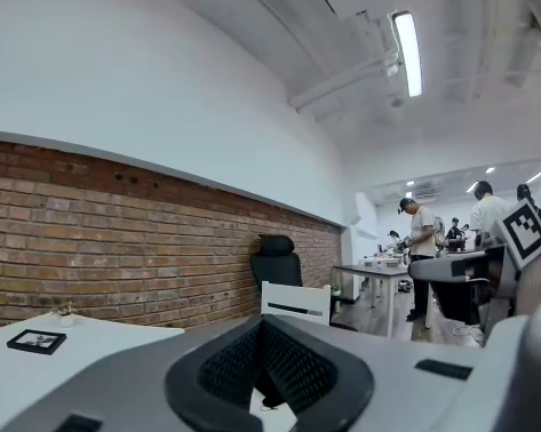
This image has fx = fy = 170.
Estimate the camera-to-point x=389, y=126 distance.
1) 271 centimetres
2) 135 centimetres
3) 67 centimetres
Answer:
1) 271 centimetres
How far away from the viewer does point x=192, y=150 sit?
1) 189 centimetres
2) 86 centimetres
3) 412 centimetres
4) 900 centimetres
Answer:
2) 86 centimetres
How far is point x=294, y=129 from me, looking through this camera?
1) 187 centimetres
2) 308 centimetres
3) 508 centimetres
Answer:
1) 187 centimetres
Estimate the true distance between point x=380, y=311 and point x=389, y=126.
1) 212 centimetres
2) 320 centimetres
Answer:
2) 320 centimetres
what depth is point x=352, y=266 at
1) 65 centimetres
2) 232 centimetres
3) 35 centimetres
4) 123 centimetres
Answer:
2) 232 centimetres
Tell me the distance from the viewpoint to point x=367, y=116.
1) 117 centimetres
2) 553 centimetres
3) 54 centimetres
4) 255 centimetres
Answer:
4) 255 centimetres
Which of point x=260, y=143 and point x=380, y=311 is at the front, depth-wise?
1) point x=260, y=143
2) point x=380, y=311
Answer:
1) point x=260, y=143
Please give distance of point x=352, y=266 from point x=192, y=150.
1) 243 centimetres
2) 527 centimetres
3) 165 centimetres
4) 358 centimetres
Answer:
1) 243 centimetres
